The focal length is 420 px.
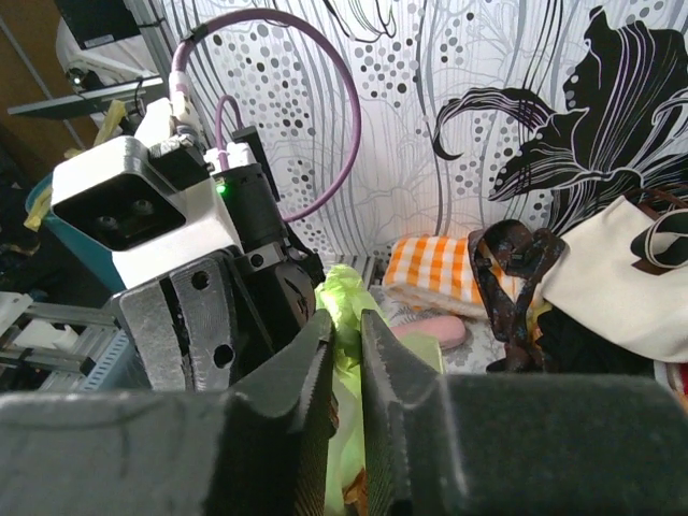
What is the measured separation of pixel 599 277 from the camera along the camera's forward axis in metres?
0.662

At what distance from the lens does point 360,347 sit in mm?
132

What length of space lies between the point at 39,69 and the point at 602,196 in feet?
8.204

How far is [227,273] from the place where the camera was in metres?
0.166

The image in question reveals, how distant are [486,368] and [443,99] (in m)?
0.450

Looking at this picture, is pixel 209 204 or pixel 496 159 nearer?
pixel 209 204

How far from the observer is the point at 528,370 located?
656mm

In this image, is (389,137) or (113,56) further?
(113,56)

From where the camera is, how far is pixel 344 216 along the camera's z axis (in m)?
0.888

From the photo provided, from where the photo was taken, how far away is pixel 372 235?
2.989 feet

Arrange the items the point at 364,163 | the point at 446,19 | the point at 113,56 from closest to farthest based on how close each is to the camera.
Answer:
the point at 446,19, the point at 364,163, the point at 113,56

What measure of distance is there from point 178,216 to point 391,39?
55.4 centimetres

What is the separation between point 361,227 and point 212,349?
29.95 inches

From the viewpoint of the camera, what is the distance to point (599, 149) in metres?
0.664

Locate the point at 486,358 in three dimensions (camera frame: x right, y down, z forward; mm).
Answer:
(245, 165, 725)

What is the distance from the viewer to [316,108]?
2.348 feet

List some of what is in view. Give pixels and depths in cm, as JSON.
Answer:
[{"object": "green handle", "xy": [346, 288], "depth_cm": 14.8}]

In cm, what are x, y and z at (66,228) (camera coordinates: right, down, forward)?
(-52.0, -6.6, 76.9)
